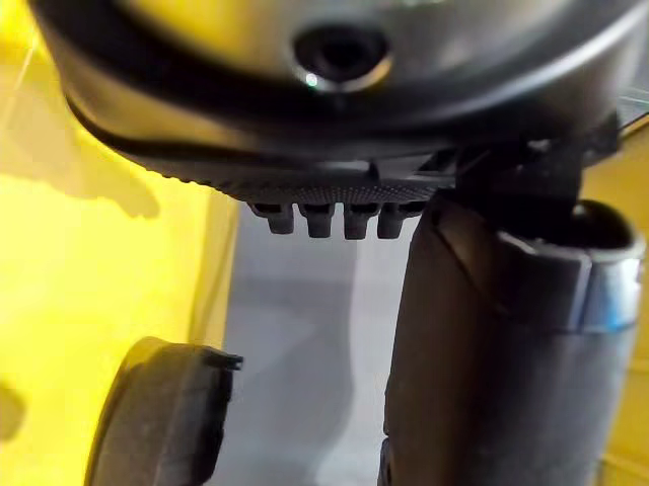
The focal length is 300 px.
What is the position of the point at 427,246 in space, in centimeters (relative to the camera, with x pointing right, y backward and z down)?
(1.8, -6.2, -0.3)

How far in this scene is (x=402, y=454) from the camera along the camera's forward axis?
0.071 m

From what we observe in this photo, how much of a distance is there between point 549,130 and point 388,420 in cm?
7.3

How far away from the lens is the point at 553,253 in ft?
0.134

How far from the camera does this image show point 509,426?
4.8 centimetres

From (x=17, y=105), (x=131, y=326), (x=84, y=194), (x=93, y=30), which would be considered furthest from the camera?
(x=131, y=326)

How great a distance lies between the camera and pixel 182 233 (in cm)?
30.7

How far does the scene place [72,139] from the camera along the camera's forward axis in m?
0.149

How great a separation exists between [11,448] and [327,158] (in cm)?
18.0

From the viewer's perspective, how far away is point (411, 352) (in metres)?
0.067

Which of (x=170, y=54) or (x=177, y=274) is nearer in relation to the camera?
(x=170, y=54)

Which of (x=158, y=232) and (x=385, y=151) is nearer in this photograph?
(x=385, y=151)

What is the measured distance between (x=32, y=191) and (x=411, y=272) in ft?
0.526

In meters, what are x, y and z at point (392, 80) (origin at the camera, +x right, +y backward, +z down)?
(0.008, -0.043, -0.025)

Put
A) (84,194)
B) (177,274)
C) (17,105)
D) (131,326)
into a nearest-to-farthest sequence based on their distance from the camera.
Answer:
(17,105) < (84,194) < (131,326) < (177,274)

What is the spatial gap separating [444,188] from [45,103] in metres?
0.173

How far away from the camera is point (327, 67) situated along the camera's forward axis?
4.3 cm

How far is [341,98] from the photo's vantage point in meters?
0.044

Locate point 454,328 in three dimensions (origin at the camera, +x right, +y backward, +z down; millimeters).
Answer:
(21, -53, 12)

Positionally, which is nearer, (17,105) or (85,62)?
(85,62)

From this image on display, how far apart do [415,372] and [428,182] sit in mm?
41

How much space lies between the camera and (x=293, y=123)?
1.83 inches
